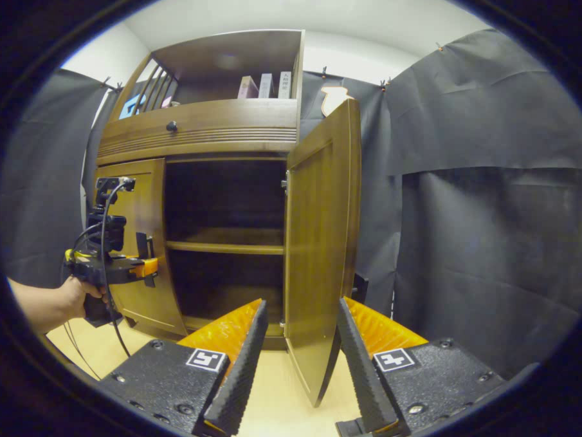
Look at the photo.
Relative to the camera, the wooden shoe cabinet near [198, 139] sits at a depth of 135 millimeters.
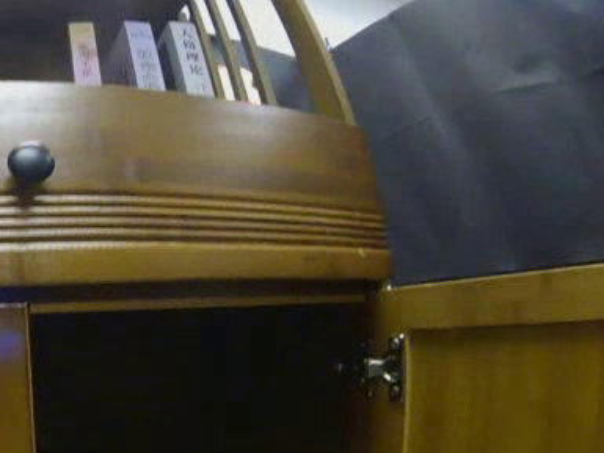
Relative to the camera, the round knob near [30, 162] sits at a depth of 234 millimeters.
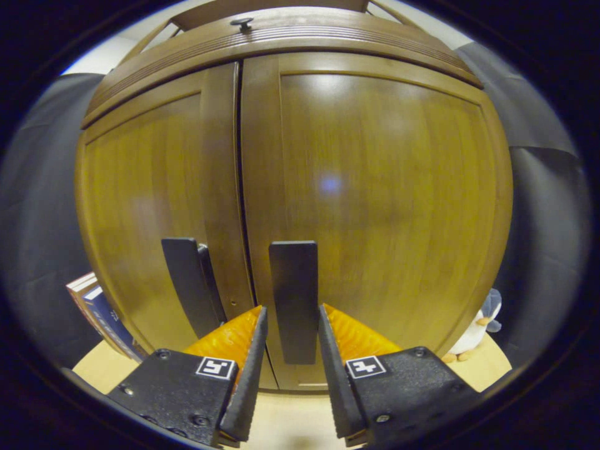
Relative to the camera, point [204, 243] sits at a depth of 136 millimeters.
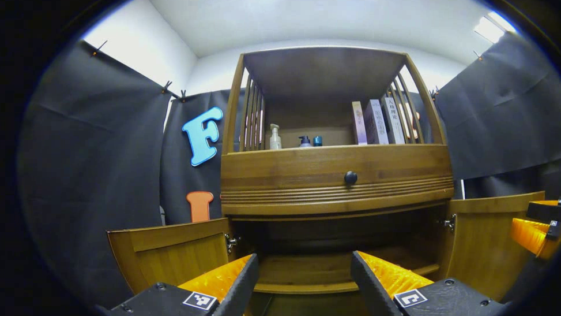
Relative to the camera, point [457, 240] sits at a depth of 215 millimeters.
